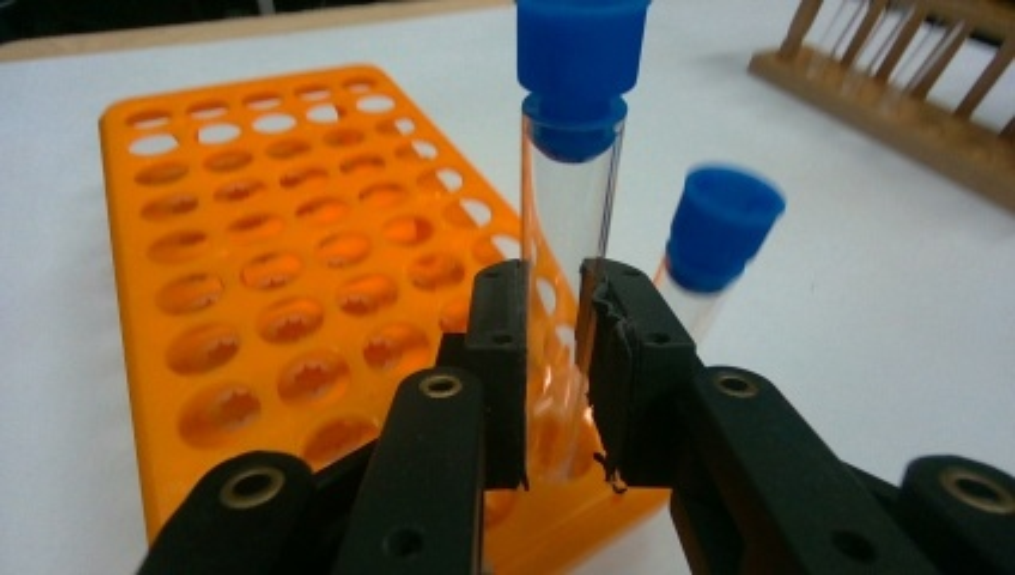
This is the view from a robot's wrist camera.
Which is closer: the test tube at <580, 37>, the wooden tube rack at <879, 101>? test tube
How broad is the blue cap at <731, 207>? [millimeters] 15
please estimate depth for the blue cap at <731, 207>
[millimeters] 86
